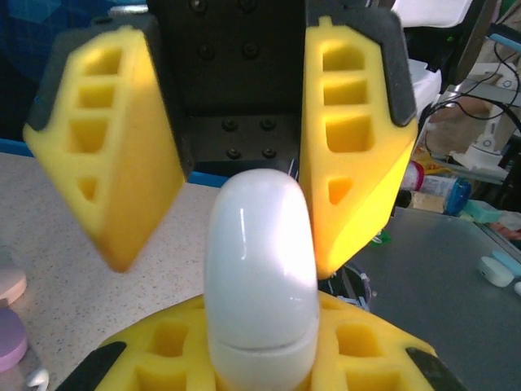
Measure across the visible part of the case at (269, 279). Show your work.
Actual span ~ 2.1 cm
Endpoints: (204, 282), (317, 277)
Span in the image = sqrt((317 - 204)**2 + (282 - 277)**2) = 113 px
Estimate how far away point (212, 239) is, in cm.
6.0
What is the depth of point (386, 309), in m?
0.453
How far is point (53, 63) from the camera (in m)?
0.085
